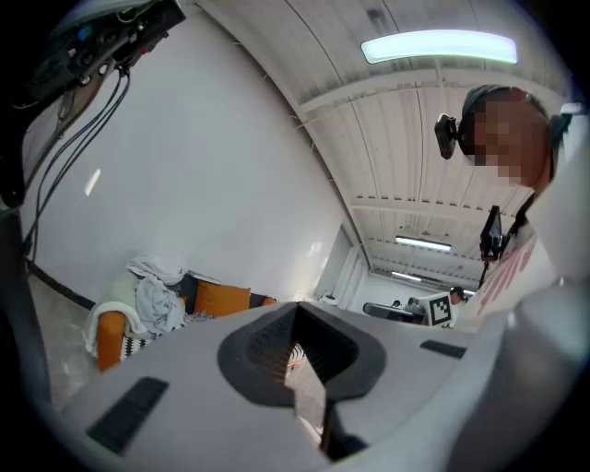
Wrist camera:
sensor-to-surface at x=411, y=159 distance: 1.26 m
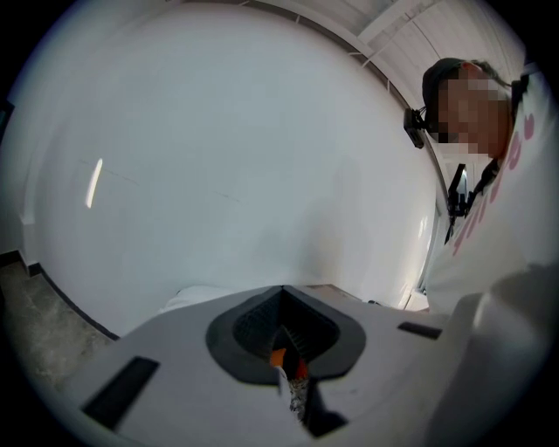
sensor-to-surface at x=262, y=171 distance: 0.46 m
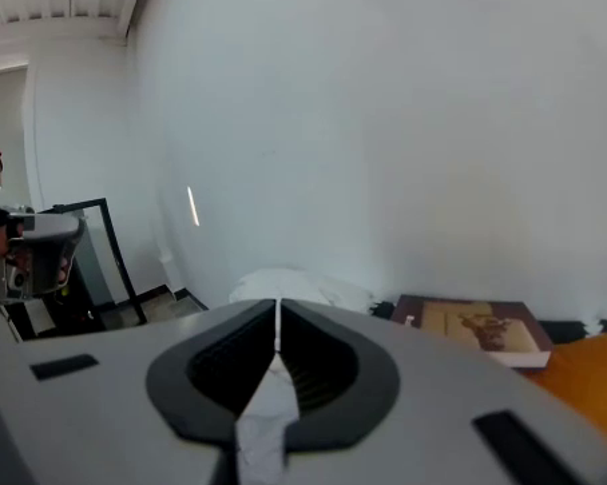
sensor-to-surface at x=364, y=24 distance: 0.21 m
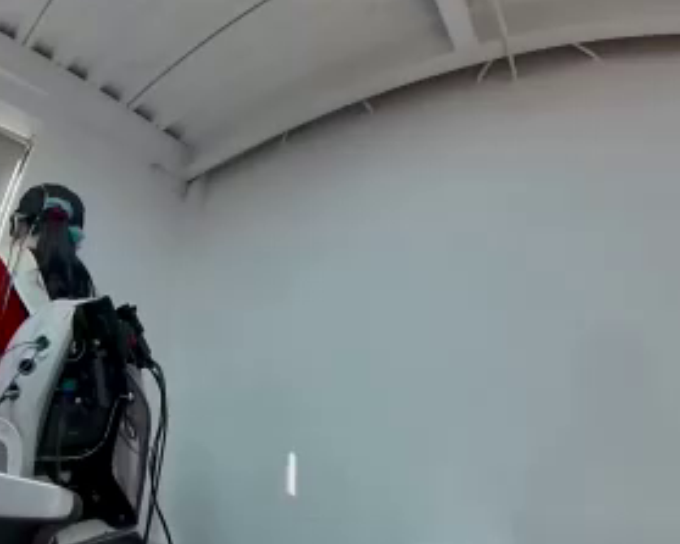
sensor-to-surface at x=673, y=118 distance: 1.06 m
